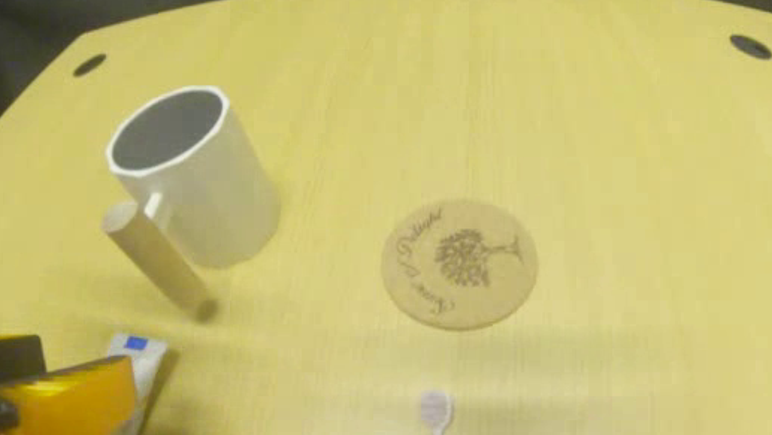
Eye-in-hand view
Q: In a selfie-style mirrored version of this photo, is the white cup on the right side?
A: Yes
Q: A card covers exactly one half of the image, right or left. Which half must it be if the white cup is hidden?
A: Left
